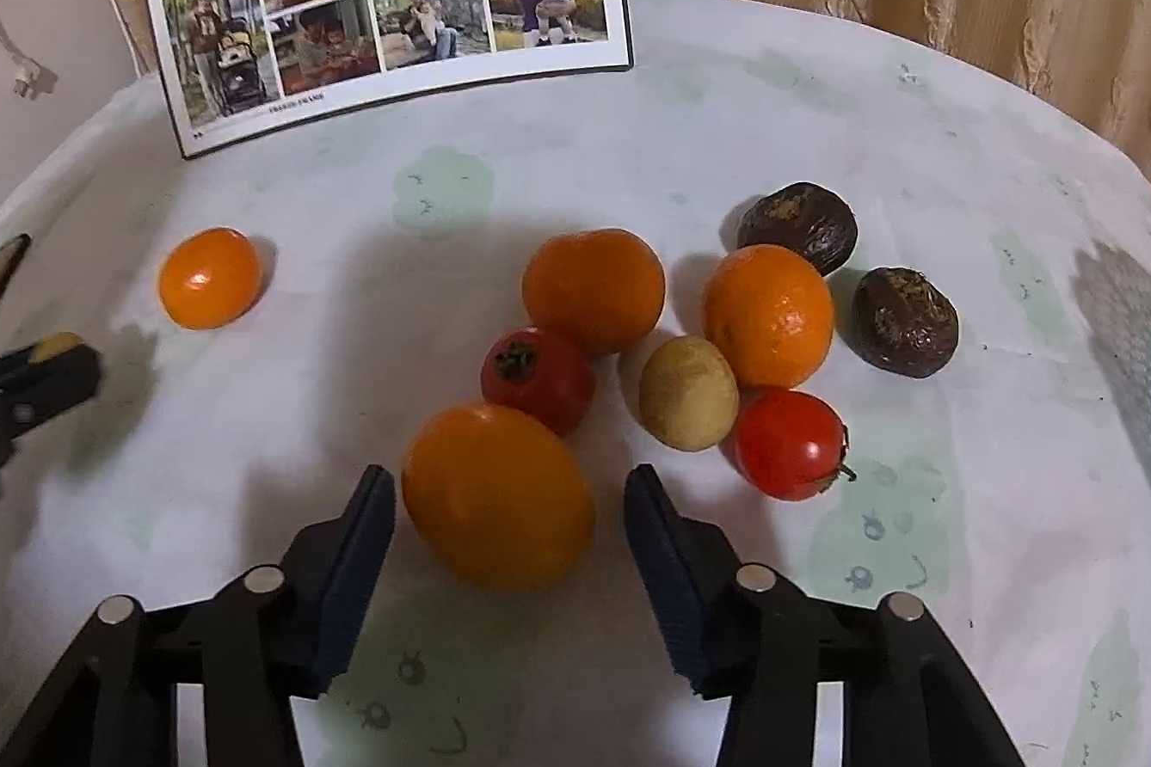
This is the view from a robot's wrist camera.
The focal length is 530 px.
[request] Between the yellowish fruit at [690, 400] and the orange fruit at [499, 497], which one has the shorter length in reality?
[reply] The yellowish fruit.
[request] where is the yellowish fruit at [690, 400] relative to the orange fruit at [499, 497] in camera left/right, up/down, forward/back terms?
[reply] Right by 44 millimeters; up by 16 millimeters; forward by 21 millimeters.
